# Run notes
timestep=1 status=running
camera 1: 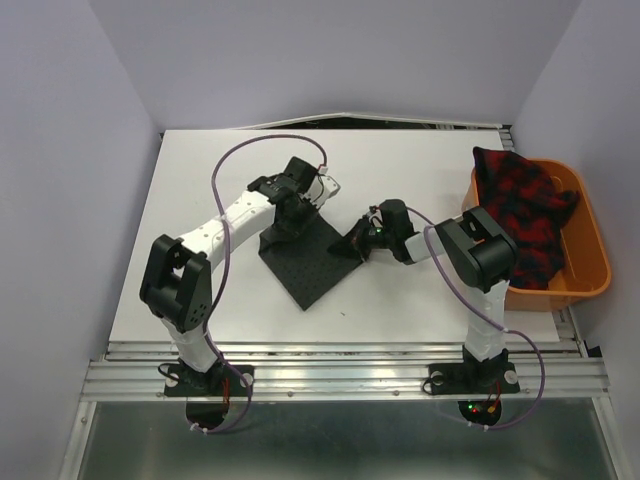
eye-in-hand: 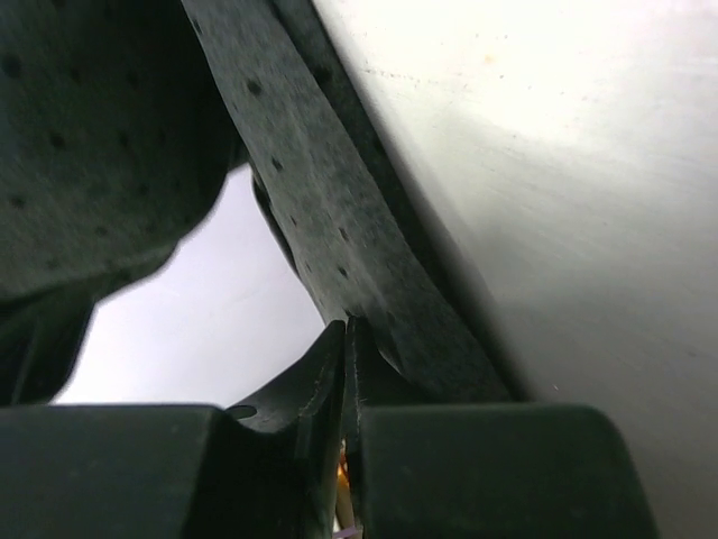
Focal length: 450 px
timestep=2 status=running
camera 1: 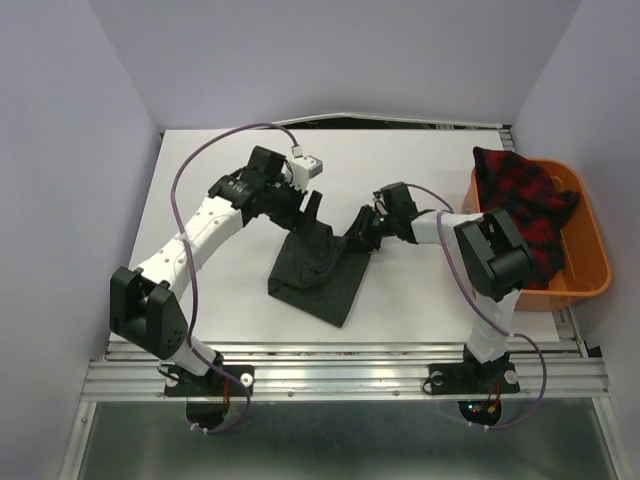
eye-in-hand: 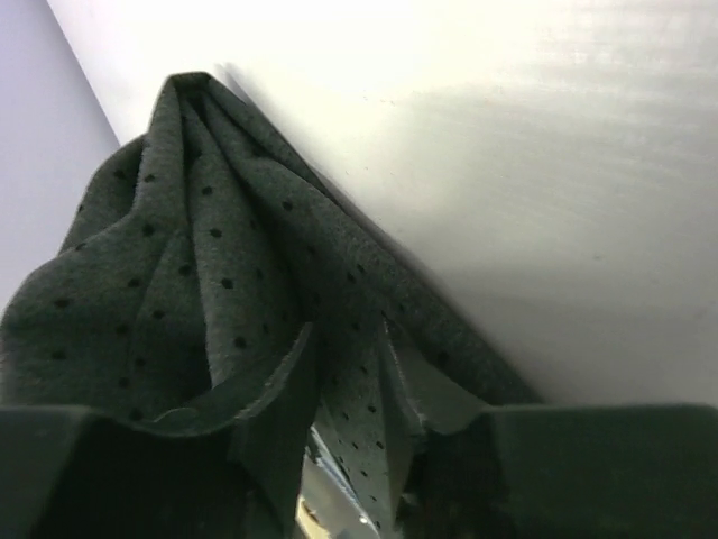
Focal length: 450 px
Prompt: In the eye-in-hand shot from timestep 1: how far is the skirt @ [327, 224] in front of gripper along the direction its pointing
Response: 1.5cm

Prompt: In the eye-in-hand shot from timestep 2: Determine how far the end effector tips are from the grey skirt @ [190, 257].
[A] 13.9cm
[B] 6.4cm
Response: B

